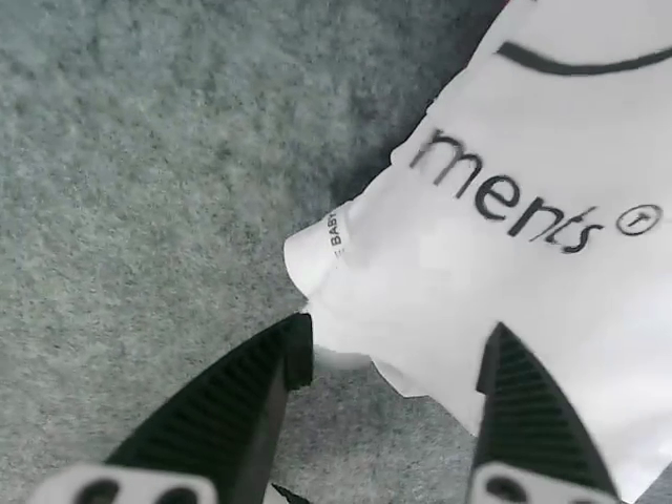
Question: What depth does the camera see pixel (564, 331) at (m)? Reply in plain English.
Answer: Pixel (564, 331) appears at a camera distance of 0.148 m.

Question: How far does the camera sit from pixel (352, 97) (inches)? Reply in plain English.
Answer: In camera coordinates, pixel (352, 97) has a depth of 6.7 in.

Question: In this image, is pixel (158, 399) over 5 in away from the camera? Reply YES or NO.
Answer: YES

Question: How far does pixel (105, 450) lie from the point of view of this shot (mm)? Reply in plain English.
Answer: Seen from the camera, pixel (105, 450) lies at a depth of 267 mm.

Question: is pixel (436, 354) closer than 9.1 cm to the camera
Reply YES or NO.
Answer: NO

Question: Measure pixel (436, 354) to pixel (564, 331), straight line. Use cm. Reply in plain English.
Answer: Taking depth into account, pixel (436, 354) and pixel (564, 331) are 4.0 cm apart.

